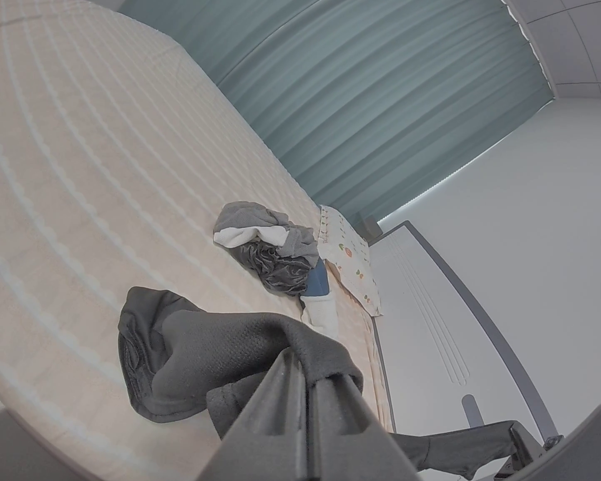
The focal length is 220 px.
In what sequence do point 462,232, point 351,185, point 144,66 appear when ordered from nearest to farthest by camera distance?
point 144,66 → point 462,232 → point 351,185

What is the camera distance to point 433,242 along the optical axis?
1.10 meters

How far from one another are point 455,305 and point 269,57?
1934 mm

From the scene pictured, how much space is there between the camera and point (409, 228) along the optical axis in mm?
1339

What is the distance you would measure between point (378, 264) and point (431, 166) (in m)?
0.99

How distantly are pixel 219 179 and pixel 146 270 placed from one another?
1.275 ft

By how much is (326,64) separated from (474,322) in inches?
70.08

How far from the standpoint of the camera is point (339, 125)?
149.9cm

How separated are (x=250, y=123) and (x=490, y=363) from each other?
77.08 inches

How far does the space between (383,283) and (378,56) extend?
62.38 inches

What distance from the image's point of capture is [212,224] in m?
0.47

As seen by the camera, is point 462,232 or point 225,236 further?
point 462,232

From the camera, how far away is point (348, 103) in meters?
1.42

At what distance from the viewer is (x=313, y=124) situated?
4.984ft

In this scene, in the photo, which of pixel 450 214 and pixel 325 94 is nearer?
pixel 450 214

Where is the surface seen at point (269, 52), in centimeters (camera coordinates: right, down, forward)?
(-24.3, -141.1, 129.8)

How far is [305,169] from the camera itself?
1681 mm

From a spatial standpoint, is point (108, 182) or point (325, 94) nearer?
point (108, 182)

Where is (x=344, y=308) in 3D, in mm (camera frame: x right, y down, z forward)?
(172, 271, 825)

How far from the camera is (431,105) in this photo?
132.4 centimetres

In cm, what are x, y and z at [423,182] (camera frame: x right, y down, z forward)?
(102.2, -47.7, 160.7)

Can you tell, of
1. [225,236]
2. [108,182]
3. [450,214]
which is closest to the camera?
[108,182]

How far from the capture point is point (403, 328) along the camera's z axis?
81.1cm
